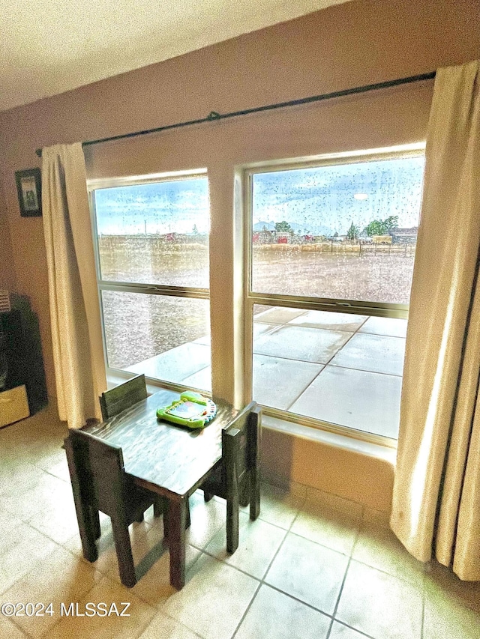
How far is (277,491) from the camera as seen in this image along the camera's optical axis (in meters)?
2.00

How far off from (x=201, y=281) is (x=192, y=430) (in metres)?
0.96

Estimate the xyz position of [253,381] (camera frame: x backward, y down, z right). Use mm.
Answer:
(-2195, 403, 90)

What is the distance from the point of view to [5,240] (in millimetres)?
2760

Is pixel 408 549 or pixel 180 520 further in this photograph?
pixel 408 549

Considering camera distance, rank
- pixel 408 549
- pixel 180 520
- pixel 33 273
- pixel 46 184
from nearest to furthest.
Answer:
pixel 180 520 < pixel 408 549 < pixel 46 184 < pixel 33 273

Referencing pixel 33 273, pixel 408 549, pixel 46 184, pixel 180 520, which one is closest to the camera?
pixel 180 520

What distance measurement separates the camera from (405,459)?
154cm

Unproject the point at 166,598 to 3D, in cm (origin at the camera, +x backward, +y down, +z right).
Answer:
(-139, 115, -30)

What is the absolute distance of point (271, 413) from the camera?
213cm

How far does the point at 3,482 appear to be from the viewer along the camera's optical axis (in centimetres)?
207

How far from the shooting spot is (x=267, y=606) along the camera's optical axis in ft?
4.45

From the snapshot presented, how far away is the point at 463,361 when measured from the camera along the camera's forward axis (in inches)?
51.3

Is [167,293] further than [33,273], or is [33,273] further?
[33,273]

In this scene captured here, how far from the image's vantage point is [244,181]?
73.5 inches

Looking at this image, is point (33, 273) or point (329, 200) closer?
point (329, 200)

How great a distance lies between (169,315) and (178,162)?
1060mm

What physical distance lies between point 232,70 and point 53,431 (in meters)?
2.67

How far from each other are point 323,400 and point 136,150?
2030 mm

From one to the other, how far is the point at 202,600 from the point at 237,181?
1946 millimetres

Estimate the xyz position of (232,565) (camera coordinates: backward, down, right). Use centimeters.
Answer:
(-153, 111, -3)

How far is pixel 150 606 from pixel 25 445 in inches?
63.1

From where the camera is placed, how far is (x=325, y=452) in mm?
1869
